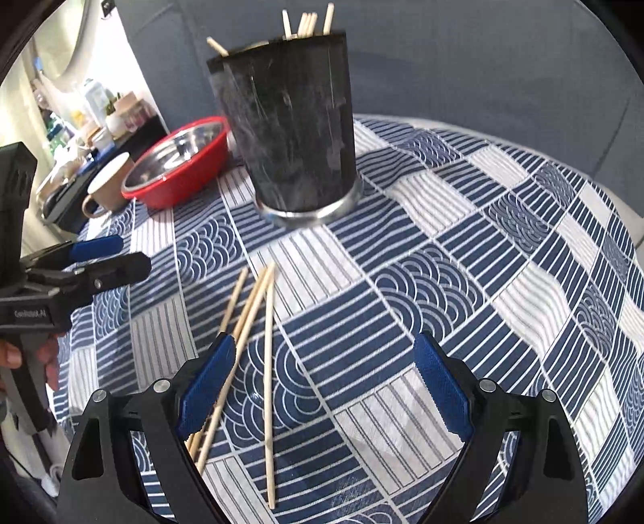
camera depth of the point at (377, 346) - 16.2 cm.
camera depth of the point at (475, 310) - 16.3 cm.
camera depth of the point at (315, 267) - 20.3 cm.
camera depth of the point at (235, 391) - 15.6 cm.
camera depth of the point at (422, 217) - 21.7 cm.
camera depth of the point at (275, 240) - 22.4 cm.
